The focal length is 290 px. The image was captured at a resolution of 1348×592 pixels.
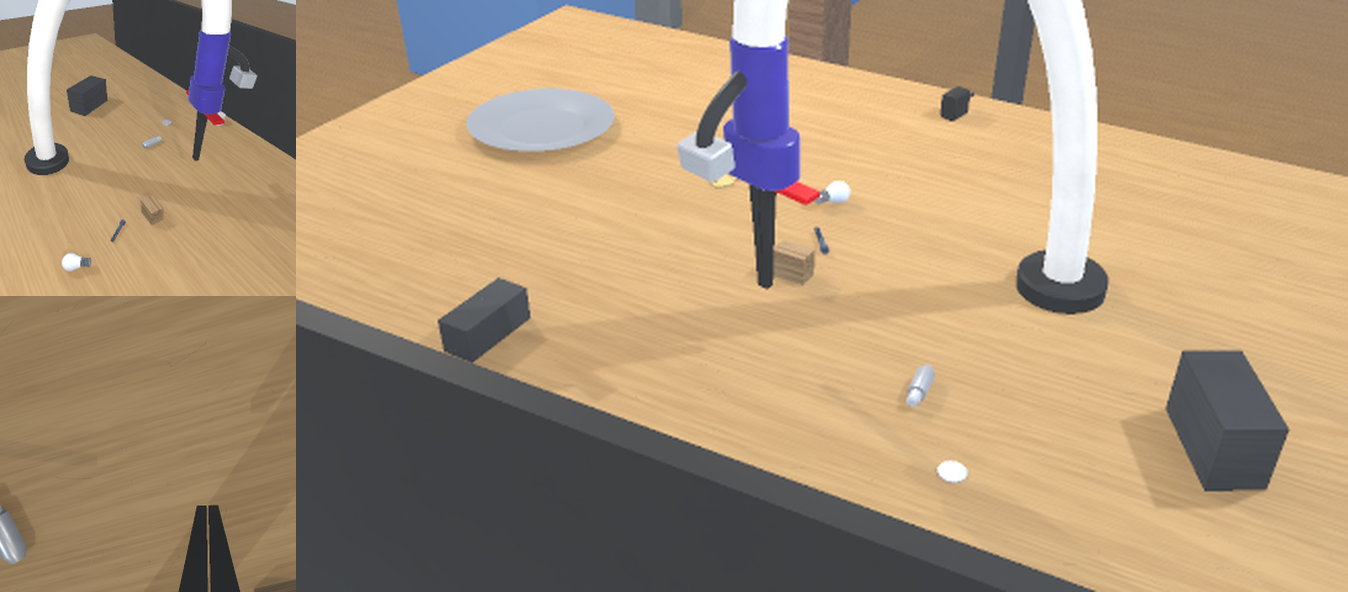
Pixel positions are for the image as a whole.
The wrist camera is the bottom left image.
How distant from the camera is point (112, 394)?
20.9 cm

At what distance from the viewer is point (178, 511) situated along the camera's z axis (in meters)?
0.218

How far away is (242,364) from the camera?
186mm

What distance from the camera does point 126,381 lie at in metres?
0.205

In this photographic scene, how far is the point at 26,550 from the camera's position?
0.248 metres

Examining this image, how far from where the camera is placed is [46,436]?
8.85 inches

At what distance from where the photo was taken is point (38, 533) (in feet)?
0.798
